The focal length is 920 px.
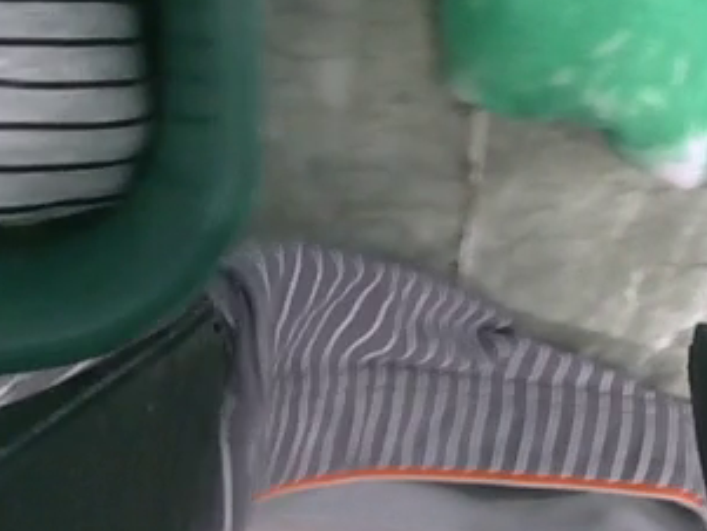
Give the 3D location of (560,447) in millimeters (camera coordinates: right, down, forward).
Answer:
(52, 45, 226)

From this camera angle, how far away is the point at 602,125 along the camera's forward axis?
184mm

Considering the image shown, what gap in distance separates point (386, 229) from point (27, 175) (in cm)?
10.1

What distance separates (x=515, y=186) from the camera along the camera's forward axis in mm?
229

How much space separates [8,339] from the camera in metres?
0.12

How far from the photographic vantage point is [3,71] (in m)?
0.13

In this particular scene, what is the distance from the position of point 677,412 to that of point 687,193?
0.06 meters

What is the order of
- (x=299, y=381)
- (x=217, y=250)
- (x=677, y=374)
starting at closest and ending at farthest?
(x=217, y=250) → (x=299, y=381) → (x=677, y=374)

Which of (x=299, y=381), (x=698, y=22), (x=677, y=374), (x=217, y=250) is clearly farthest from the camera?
(x=677, y=374)

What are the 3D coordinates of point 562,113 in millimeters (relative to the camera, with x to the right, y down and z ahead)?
(43, -31, 185)

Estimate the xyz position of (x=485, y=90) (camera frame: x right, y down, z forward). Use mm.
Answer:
(28, -37, 190)

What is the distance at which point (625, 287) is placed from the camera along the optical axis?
0.25 meters

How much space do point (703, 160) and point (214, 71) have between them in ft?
0.39

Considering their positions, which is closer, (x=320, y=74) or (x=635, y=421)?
(x=320, y=74)

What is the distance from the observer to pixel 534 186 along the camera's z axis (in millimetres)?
231

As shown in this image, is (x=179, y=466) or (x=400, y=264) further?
(x=400, y=264)

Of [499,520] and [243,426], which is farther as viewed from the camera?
[499,520]

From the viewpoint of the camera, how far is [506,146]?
8.87 inches

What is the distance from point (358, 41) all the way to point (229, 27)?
9.6 centimetres

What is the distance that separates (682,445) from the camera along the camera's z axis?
0.23 metres

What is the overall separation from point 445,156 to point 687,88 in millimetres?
61

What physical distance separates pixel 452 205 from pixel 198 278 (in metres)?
0.11

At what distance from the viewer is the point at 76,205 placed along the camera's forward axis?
14.4 centimetres
